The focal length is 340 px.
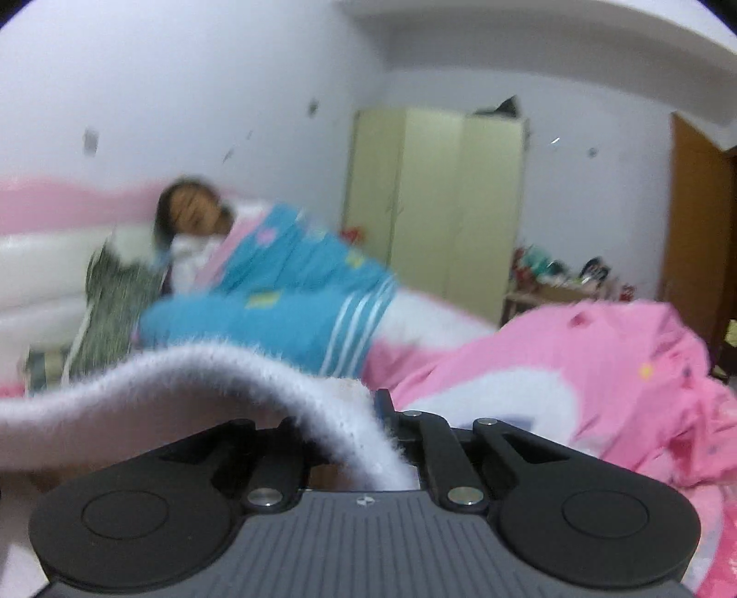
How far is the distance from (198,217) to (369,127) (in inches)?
55.70

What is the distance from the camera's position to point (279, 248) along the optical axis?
3.070ft

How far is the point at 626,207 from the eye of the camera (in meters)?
1.587

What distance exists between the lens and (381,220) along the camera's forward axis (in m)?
2.035

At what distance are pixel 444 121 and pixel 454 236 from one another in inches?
27.21

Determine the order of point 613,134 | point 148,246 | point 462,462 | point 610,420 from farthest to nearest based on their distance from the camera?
point 613,134
point 148,246
point 610,420
point 462,462

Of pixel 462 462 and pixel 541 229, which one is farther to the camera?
pixel 541 229

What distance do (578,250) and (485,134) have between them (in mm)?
929

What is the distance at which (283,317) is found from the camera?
1.844 feet

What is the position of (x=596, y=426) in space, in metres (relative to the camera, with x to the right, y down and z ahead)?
(0.322, 0.162, 0.373)

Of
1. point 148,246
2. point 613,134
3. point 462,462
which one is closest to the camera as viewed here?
point 462,462

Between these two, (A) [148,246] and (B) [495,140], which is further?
(B) [495,140]

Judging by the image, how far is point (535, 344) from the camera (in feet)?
1.599

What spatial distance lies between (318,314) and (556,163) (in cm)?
195.2

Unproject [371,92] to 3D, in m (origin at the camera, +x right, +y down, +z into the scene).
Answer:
(0.039, -1.493, 1.972)

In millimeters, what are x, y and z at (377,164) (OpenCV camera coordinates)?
(69, -893, 1947)

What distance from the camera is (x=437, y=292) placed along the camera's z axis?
198.6 centimetres

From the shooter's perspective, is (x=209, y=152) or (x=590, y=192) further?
(x=590, y=192)

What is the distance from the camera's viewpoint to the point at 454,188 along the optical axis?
180.5cm

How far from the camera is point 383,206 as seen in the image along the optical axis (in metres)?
2.004

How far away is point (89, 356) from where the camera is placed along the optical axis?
2.031ft

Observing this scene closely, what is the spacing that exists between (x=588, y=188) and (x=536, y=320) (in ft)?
5.677

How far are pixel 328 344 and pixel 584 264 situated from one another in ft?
6.434
